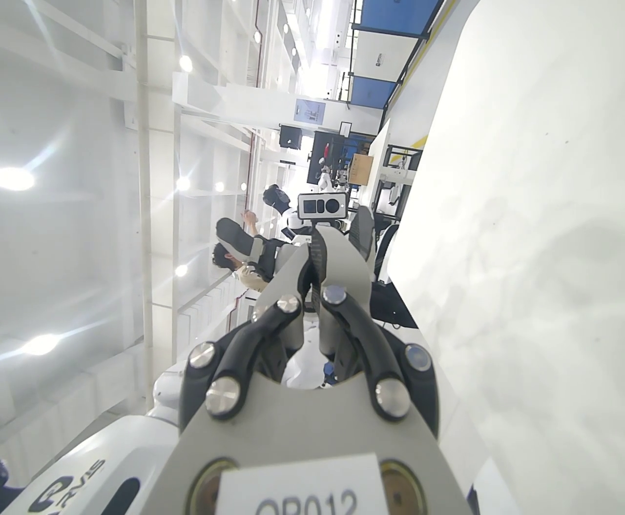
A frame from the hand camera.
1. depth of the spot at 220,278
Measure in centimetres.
505cm.
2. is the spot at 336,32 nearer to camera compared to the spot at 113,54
Nope.
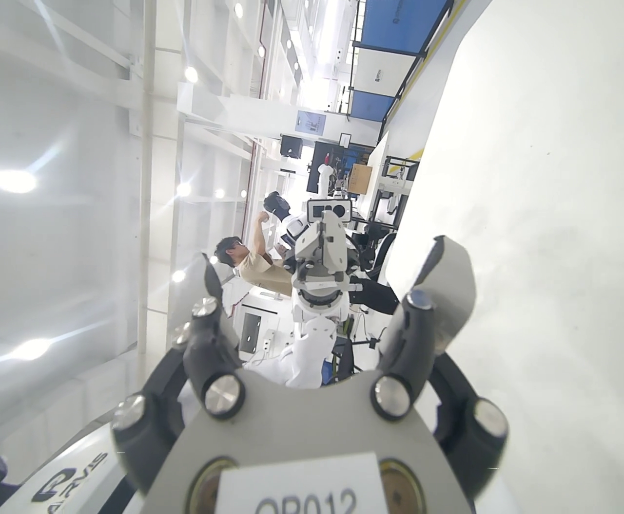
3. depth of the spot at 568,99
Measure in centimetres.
20cm.
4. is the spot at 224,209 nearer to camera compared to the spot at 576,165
Nope.
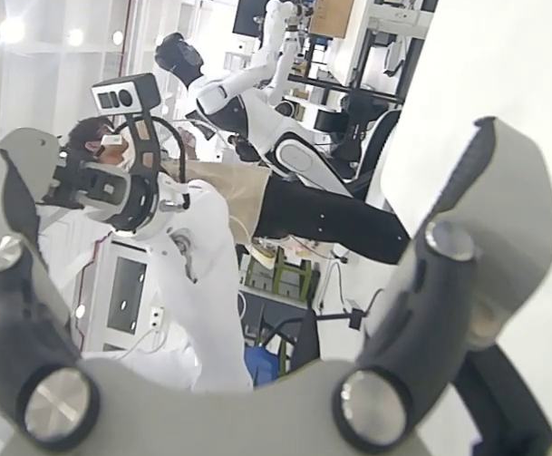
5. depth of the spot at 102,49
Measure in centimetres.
451cm.
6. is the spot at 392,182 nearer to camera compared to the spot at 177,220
Nope.
